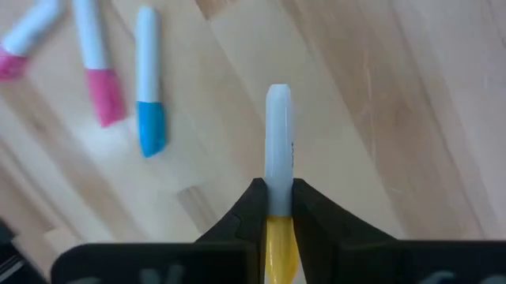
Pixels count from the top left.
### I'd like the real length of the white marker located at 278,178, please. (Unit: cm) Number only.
5.0

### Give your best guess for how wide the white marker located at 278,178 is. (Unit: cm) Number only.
1.0

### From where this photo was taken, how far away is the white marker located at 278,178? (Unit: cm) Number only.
9.8

